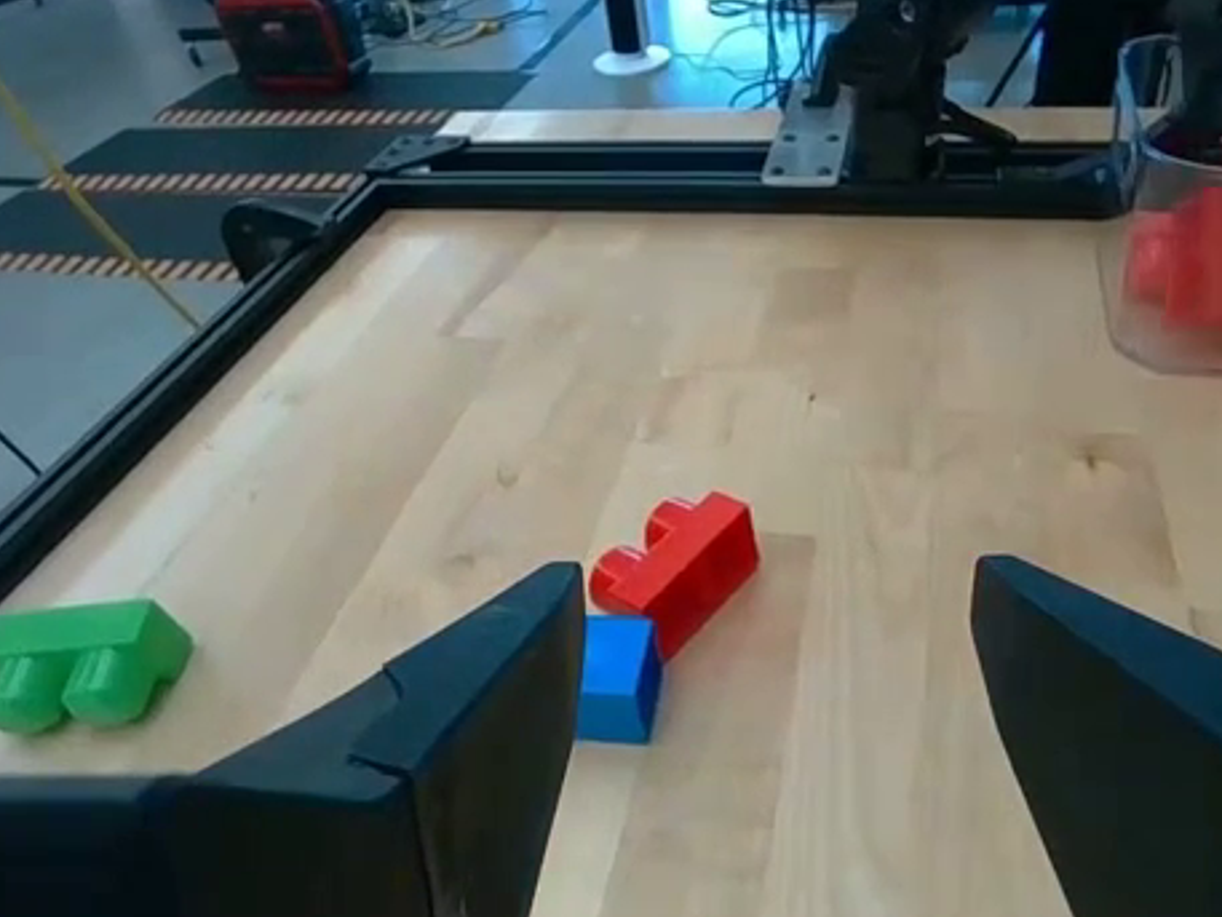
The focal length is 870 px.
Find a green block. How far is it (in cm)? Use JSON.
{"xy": [81, 659], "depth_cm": 31.7}
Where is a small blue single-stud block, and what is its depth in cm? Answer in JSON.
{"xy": [621, 653], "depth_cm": 29.2}
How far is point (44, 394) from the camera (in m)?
2.13
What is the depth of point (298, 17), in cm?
346.8
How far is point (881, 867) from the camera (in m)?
0.26
